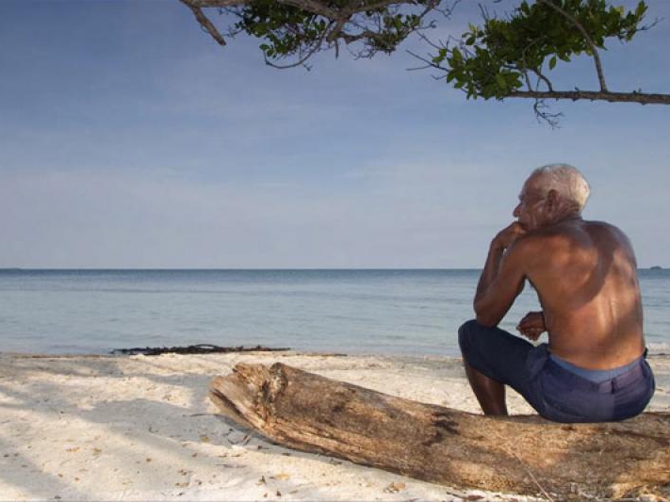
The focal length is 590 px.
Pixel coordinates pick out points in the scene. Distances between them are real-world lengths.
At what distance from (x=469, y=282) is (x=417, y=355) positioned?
64865 mm

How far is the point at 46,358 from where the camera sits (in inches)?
509

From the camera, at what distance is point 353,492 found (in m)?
3.80

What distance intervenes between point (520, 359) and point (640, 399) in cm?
75

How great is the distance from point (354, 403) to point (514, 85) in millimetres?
3282

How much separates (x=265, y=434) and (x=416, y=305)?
29.8m

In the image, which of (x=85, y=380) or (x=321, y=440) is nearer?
(x=321, y=440)

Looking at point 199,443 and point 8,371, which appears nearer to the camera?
point 199,443

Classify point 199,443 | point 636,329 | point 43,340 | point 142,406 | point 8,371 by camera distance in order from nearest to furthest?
point 636,329
point 199,443
point 142,406
point 8,371
point 43,340

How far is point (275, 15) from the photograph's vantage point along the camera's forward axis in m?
6.11

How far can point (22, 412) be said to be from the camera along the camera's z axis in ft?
19.0

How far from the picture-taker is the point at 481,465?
3.83 meters

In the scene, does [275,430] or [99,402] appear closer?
[275,430]

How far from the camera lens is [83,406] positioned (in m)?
6.07

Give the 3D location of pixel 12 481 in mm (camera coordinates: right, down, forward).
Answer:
(-2210, 1584, 4014)

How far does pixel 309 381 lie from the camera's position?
4171 mm

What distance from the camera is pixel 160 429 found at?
17.1 ft

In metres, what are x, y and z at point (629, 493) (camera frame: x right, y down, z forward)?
(1.91, 1.57, 3.80)

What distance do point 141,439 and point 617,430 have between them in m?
3.64

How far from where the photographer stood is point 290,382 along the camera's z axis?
4163 millimetres

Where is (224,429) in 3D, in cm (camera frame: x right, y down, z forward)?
(-98, 159, 522)

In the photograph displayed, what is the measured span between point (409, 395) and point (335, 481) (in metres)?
3.09

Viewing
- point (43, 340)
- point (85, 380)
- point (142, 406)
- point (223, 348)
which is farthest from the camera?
point (43, 340)
